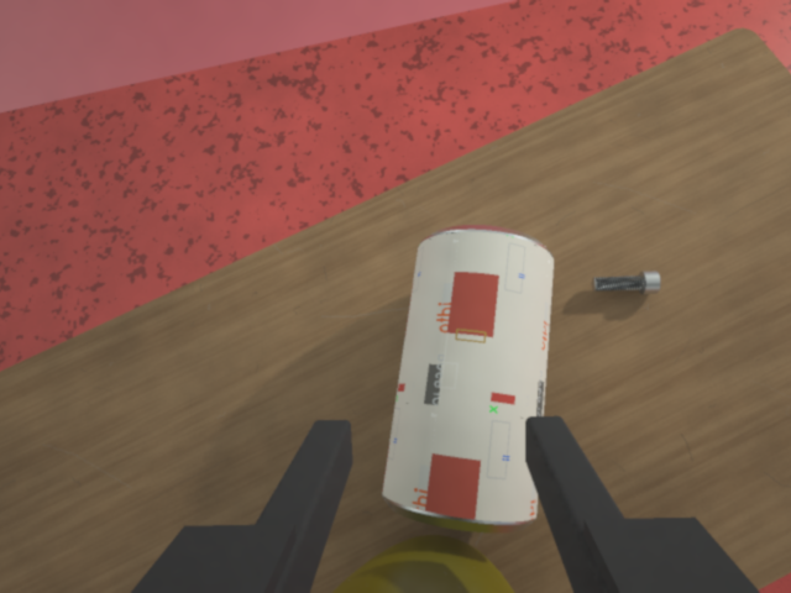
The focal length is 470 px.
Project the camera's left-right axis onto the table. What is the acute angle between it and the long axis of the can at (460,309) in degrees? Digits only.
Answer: 81
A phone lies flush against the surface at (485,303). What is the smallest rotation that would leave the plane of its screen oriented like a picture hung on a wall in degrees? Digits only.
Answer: 86
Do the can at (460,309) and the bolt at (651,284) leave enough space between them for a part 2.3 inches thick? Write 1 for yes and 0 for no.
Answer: 0
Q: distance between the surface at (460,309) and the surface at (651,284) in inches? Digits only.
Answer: 4.5
